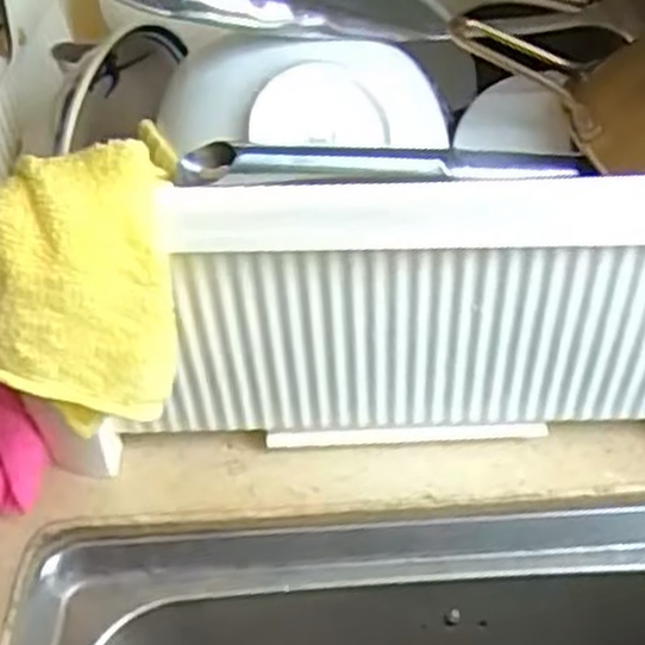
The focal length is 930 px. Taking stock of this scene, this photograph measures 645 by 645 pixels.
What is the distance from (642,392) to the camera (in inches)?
18.16

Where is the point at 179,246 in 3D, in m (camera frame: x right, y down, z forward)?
(-0.057, -0.030, 0.374)

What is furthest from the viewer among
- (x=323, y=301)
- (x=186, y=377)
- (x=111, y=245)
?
(x=186, y=377)

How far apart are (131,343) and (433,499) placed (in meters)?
0.188

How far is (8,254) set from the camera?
0.360 m

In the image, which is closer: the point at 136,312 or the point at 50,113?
the point at 136,312

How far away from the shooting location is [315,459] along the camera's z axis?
0.503 meters

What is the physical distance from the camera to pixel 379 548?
497 millimetres

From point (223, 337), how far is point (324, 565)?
145mm

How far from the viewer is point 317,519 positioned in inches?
19.37

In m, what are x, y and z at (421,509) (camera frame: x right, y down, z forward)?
(0.052, 0.096, 0.487)

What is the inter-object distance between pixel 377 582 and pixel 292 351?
0.462ft

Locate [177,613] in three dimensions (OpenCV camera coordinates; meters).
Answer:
(-0.074, 0.148, 0.497)

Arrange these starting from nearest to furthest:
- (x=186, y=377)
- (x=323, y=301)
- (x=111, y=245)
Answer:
(x=111, y=245)
(x=323, y=301)
(x=186, y=377)

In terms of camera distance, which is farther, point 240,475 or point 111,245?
point 240,475

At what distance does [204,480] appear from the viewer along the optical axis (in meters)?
0.499

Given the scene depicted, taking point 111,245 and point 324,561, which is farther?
point 324,561

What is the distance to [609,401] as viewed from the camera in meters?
0.469

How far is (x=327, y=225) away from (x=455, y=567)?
0.217 meters

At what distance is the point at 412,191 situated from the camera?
0.385 m

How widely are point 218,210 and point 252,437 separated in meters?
0.161

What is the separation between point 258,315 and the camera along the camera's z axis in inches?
16.43
